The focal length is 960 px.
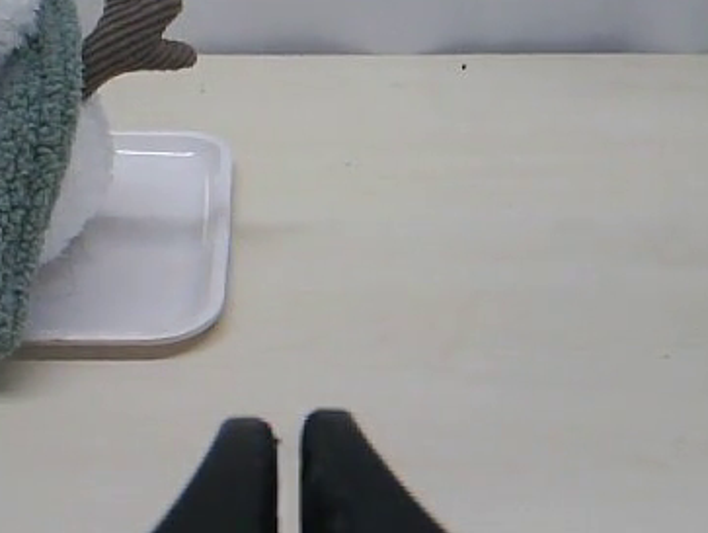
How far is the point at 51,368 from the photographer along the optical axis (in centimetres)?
39.8

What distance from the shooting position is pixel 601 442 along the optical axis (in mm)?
392

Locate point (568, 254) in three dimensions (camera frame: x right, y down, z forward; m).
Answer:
(0.107, -0.006, 0.500)

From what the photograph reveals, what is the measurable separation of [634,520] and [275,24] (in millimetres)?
446

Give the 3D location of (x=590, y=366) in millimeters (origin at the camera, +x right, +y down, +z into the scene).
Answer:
(101, 43, 429)

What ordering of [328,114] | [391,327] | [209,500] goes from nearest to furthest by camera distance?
[209,500] → [391,327] → [328,114]

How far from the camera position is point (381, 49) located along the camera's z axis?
0.703m

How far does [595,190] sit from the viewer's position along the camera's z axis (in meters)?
0.556

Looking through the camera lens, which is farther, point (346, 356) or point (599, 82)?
point (599, 82)

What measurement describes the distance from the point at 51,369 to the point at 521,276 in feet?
0.751

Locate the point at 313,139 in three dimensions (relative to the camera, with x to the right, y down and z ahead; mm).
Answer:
(-25, -78, 587)

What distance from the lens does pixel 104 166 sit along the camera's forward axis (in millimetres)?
443

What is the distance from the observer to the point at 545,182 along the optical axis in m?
0.560

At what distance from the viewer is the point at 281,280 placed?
18.24 inches

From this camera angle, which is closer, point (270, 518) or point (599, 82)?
point (270, 518)

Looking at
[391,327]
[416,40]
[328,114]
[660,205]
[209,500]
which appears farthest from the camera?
[416,40]

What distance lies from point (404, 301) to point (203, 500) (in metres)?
0.367

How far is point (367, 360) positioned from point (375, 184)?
0.152 meters

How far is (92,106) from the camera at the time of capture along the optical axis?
0.427m

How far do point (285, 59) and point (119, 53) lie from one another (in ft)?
0.930

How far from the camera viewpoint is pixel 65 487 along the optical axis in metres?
0.347

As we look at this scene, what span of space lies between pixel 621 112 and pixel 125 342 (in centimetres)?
38.0

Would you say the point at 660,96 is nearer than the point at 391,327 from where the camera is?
No
